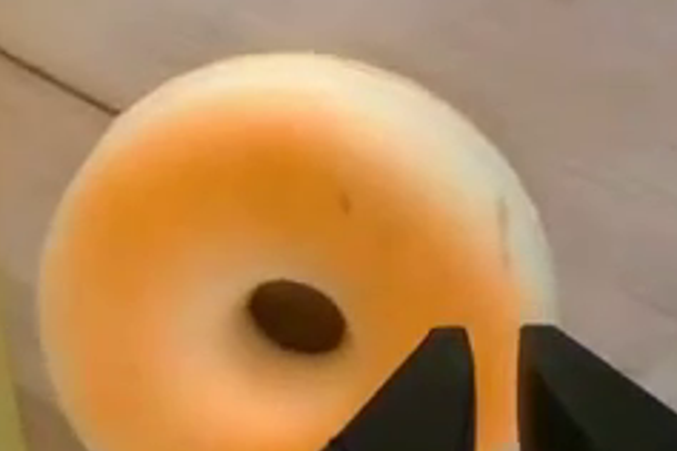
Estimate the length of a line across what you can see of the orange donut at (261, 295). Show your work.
True span ≈ 7.9 cm
Edge pixels: (44, 334), (540, 236)
Span in pixels = √((540 - 44)² + (334 - 236)²) = 506 px
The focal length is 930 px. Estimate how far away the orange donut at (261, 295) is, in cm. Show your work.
Distance from the camera = focal length × true span / span in pixels = 930 × 7.9 / 506 = 14.5 cm
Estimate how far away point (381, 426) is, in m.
0.079
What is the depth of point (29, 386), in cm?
17.9
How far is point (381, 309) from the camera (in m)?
0.141
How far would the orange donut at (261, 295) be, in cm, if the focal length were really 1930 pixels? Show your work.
Distance from the camera = focal length × true span / span in pixels = 1930 × 7.9 / 506 = 30.1 cm
